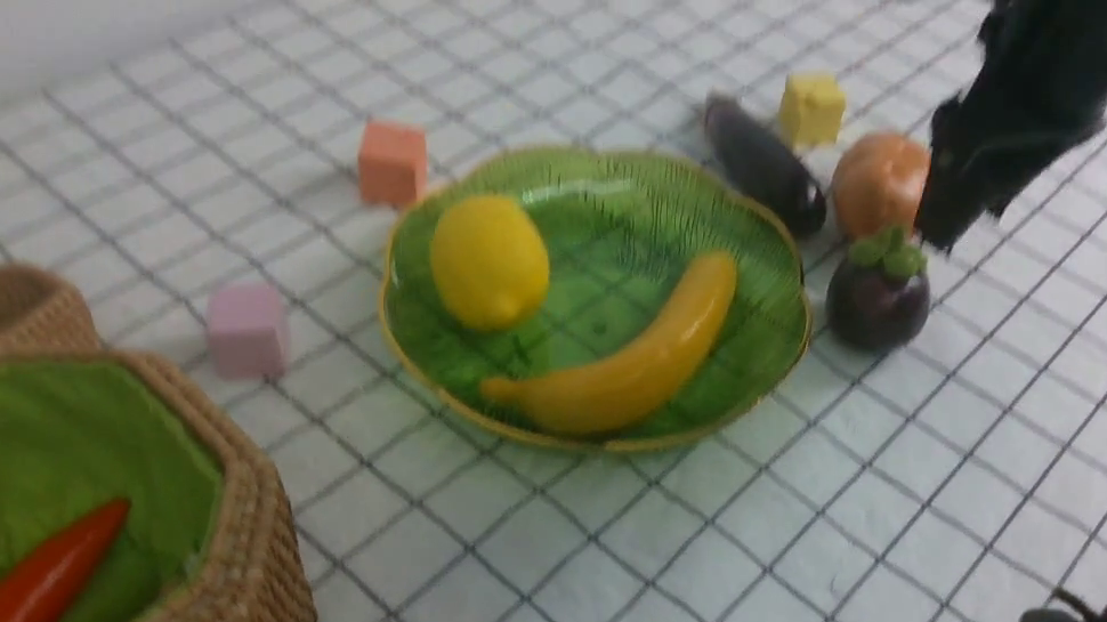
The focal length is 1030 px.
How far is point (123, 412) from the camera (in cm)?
42.4
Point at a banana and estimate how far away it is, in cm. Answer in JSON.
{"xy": [581, 401], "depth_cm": 54.4}
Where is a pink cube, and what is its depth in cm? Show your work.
Position in the image: (247, 306)
Opposite edges: (247, 284), (247, 378)
Span in pixels = 378 - 284 = 94 px
True span ≈ 5.1 cm
Distance from the camera = focal length · true span / span in pixels = 1030 · 5.1 / 94 = 55.9 cm
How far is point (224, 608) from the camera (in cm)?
36.2
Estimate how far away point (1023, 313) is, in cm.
69.6
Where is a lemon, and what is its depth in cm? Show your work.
Position in the image: (490, 255)
Opposite edges: (461, 200), (516, 324)
Span in pixels = √((516 - 461)² + (324 - 200)²) = 136 px
True span ≈ 7.7 cm
Distance from the camera = focal length · true span / span in pixels = 1030 · 7.7 / 136 = 58.3 cm
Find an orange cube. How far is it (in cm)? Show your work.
Position in the image: (394, 144)
Opposite edges: (387, 205), (398, 124)
Span in pixels = √((398 - 387)² + (205 - 124)²) = 82 px
True span ≈ 5.1 cm
Distance from the camera = focal length · true span / span in pixels = 1030 · 5.1 / 82 = 64.1 cm
